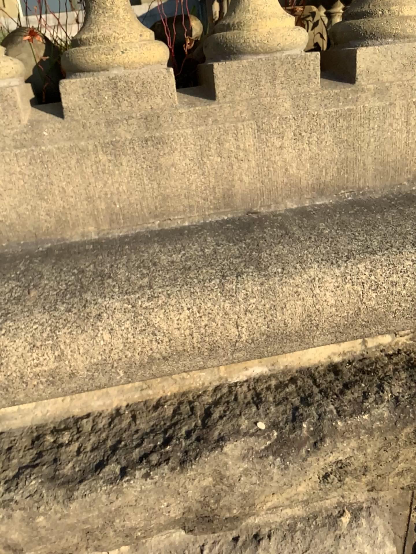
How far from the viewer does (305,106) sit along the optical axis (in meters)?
0.82

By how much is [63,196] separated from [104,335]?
0.93ft

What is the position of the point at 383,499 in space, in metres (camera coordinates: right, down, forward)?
(0.41, 0.53, 1.08)

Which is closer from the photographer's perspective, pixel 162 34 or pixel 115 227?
pixel 115 227

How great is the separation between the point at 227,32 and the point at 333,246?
414 mm

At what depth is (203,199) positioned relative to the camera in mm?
848

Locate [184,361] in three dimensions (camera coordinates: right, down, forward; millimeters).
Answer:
(-33, 130, 670)

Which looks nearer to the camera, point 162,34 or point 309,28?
point 162,34

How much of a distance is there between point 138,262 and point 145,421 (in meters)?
0.28

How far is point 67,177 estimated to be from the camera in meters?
0.78

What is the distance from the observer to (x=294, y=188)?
87 centimetres

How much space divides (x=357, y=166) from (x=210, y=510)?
0.68 m

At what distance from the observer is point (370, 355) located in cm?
89

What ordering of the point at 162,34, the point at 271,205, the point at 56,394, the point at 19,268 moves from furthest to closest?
the point at 162,34 → the point at 271,205 → the point at 19,268 → the point at 56,394

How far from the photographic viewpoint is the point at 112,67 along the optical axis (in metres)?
0.76

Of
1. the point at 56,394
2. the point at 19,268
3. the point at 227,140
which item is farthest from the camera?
the point at 227,140

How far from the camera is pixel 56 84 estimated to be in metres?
0.91

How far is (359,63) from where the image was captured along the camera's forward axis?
833mm

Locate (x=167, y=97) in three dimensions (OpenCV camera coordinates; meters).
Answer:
(-0.07, -0.29, 0.79)

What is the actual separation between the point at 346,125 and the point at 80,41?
0.49 metres

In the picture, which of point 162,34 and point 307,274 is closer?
point 307,274

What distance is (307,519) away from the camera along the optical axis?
1054 millimetres

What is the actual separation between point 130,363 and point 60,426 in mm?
245
